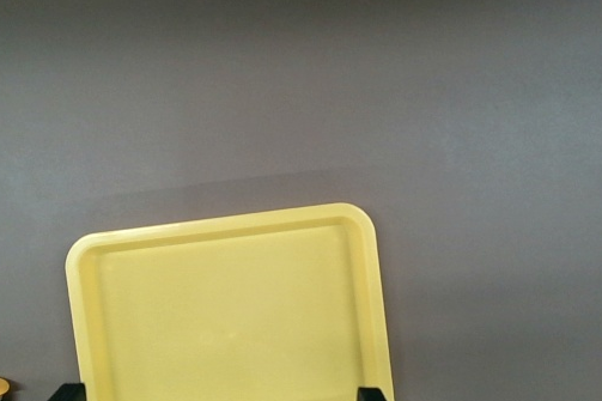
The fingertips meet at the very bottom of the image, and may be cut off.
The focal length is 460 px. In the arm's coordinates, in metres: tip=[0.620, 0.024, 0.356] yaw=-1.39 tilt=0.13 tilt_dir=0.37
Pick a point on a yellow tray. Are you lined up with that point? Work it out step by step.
Yellow tray: pixel (229, 334)
Where the gripper would land: (253, 285)
Gap right in the picture: about -0.029 m
Gap up in the picture: about -0.055 m
Picture right, in the arm's axes = (cos(yaw), sin(yaw)) = (cos(-1.39), sin(-1.39)) = (0.180, -0.984)
Picture up, in the arm's axes = (-sin(yaw), cos(yaw)) = (0.984, 0.180)
Move = gap right * picture right + gap up * picture up = -0.029 * (0.180, -0.984) + (-0.055) * (0.984, 0.180) = (-0.059, 0.019) m
New position = tip + move = (0.620, 0.024) + (-0.059, 0.019) = (0.561, 0.043) m
Distance to move = sqrt((-0.059)^2 + 0.019^2) = 0.062 m
Lined up (within 0.02 m)? 0.062 >= 0.02, so no
